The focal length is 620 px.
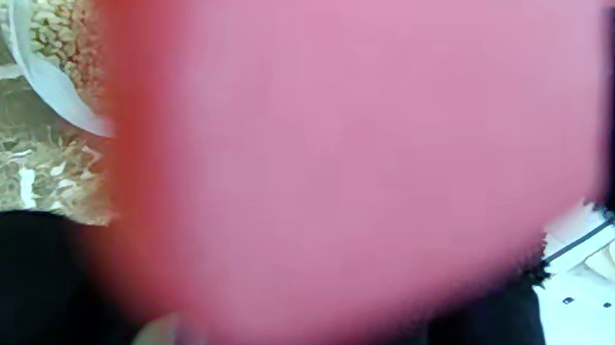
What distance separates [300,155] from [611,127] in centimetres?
4.1

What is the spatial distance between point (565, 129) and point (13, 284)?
6.8 cm

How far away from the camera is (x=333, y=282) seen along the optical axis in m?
0.07

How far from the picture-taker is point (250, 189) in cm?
7.3

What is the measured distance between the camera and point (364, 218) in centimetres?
7.5

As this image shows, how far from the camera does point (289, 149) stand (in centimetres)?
7.4

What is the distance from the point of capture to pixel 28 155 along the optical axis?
10.67 inches

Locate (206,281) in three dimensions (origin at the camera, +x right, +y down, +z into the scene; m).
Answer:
(-0.011, 0.012, 0.071)

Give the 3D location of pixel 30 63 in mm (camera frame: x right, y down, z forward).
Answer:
(-65, -26, 144)

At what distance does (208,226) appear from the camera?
72 millimetres

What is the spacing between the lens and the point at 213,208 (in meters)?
0.07

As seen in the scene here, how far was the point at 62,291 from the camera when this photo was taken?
0.07 m

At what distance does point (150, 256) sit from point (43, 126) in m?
0.22

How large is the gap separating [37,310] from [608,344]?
85.6 cm

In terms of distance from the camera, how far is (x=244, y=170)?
73 millimetres

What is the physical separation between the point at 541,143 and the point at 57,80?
0.12 meters

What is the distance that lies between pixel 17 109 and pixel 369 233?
220 millimetres

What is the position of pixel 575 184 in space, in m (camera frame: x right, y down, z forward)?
(0.035, 0.001, 0.079)
